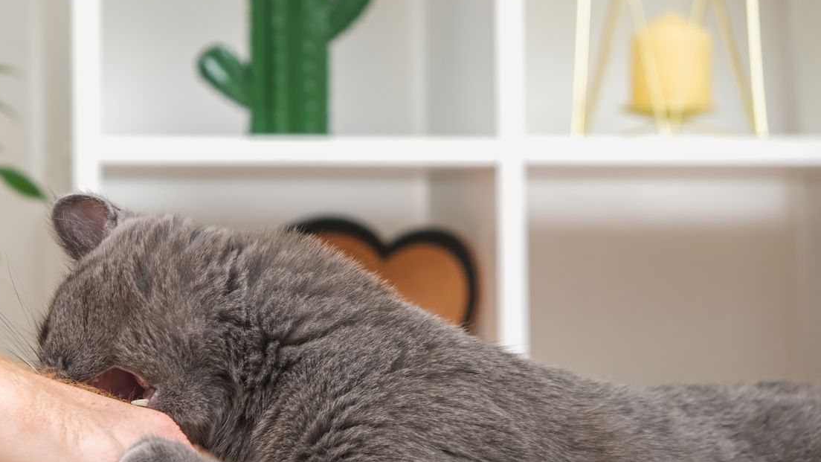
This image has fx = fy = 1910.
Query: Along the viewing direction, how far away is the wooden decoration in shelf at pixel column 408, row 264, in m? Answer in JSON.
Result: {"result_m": 1.77}
